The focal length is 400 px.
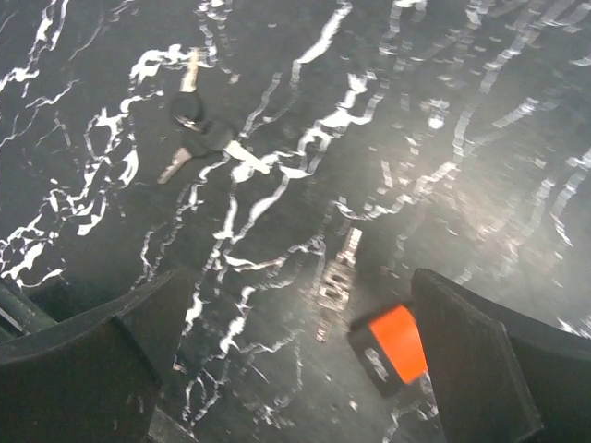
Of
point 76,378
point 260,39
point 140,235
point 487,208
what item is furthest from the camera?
point 140,235

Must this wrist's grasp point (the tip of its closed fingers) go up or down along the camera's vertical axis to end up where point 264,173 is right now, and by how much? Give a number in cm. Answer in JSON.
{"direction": "up", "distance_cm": 5.4}

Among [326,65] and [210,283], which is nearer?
[326,65]

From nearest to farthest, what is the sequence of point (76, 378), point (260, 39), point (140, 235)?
point (76, 378) < point (260, 39) < point (140, 235)

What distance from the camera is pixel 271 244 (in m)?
0.279

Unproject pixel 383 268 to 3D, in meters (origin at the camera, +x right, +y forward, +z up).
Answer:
(0.059, 0.265, -0.031)

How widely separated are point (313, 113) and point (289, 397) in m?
0.197

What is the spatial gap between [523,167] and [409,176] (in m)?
0.070

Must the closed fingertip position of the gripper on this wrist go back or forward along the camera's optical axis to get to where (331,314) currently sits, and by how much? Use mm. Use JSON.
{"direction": "forward", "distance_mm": 123}

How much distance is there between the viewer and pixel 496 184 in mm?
250

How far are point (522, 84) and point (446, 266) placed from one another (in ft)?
0.404

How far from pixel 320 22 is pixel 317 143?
81 mm

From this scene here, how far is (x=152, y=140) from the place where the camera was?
0.293 metres

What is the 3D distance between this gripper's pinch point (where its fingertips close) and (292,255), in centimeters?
12.7

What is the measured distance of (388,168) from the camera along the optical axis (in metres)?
0.262

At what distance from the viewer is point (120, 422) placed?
9.5 centimetres

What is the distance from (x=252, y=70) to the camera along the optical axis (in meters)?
0.277

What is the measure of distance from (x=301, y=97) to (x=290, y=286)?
0.424 ft

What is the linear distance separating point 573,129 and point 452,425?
0.708ft

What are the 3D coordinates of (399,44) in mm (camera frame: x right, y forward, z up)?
(68, 258, 115)

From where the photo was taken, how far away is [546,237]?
24.5cm

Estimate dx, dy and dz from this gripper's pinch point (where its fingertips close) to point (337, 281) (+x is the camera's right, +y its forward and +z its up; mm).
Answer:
(27, 120, -20)

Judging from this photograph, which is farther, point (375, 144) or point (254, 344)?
point (254, 344)

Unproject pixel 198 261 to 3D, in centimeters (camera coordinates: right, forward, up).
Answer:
(-7.0, 28.9, -2.9)

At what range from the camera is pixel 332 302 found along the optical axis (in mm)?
270

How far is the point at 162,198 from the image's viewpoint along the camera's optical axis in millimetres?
293
